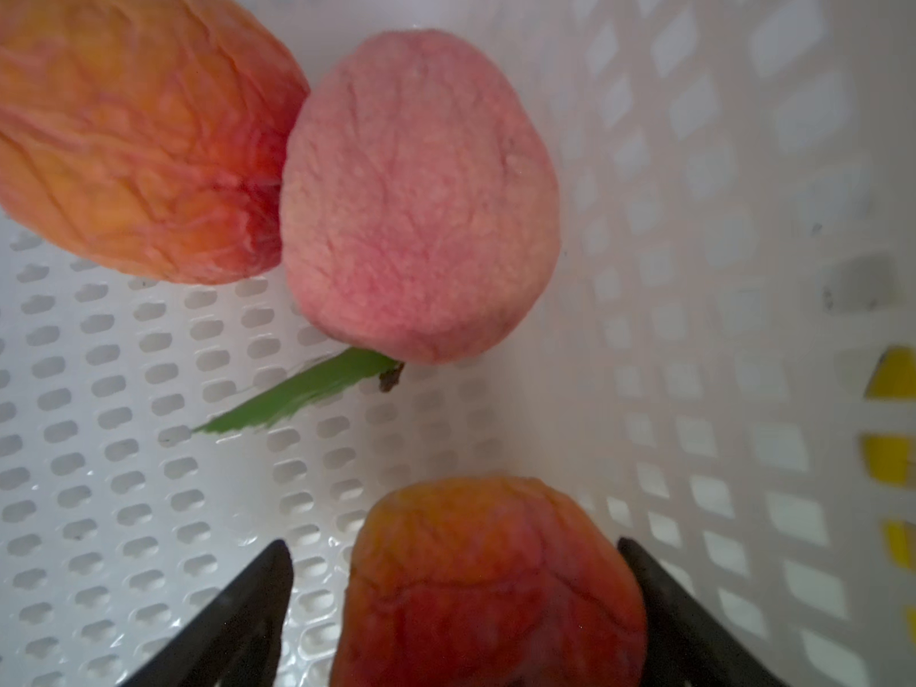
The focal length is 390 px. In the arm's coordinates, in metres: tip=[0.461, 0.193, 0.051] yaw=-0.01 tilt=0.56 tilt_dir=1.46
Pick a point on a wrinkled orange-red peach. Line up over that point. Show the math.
Wrinkled orange-red peach: pixel (488, 588)
Spot straight below the gripper: (453, 559)
Error right in the image ≈ 0.004 m
Error up in the image ≈ 0.007 m (as if seen from straight overhead; perspective puts the point's pixel below the landing spot)
Image right, in the arm's axes = (cos(yaw), sin(yaw)) = (cos(-0.01), sin(-0.01)) = (1.000, -0.010)
Image up, in the arm's axes = (-sin(yaw), cos(yaw)) = (0.010, 1.000)
Move = error right × image right + error up × image up = 0.004 × (1.000, -0.010) + 0.007 × (0.010, 1.000) = (0.004, 0.007) m
Goal = tip + move = (0.461, 0.193) + (0.004, 0.007) = (0.465, 0.200) m
Distance to move = √(0.004² + 0.007²) = 0.008 m
Already lined up (within 0.02 m)? 0.008 < 0.02, so yes
